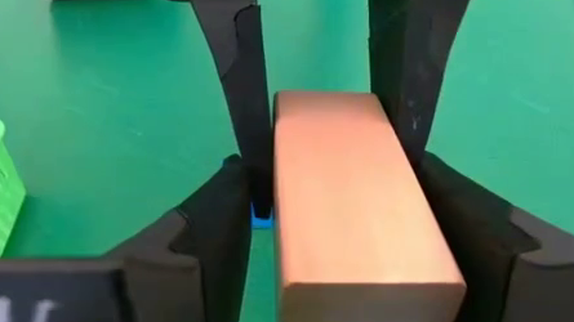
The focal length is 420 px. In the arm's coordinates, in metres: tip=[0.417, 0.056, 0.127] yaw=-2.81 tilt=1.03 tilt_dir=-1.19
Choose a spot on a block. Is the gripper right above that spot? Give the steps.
Block: at (368, 271)
Where the gripper would land: (323, 170)
Error right in the picture ≈ 0.006 m
Error up in the picture ≈ -0.034 m
Picture right, in the arm's axes = (cos(yaw), sin(yaw)) = (cos(-2.81), sin(-2.81)) = (-0.946, -0.326)
Picture up, in the arm's axes = (-sin(yaw), cos(yaw)) = (0.326, -0.946)
Move = error right × picture right + error up × picture up = 0.006 × (-0.946, -0.326) + (-0.034) × (0.326, -0.946) = (-0.017, 0.030) m
Goal = tip + move = (0.417, 0.056) + (-0.017, 0.030) = (0.400, 0.086) m
Distance to move = √((-0.017)² + 0.030²) = 0.034 m
Lined up (within 0.02 m)? 0.034 ≥ 0.02, so no
